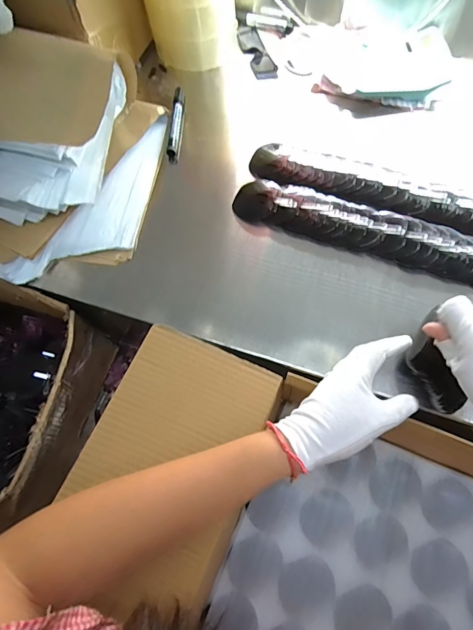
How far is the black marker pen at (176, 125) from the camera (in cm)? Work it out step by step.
Edges: (180, 87), (171, 164)
Actual span parallel to the image plane ≈ 11.4 cm
Apparent span = √((180 - 171)² + (164 - 87)²) = 78 px
Focal length ≈ 380 px
Distance from the camera = focal length · actual span / apparent span = 380 · 11.4 / 78 = 55.5 cm
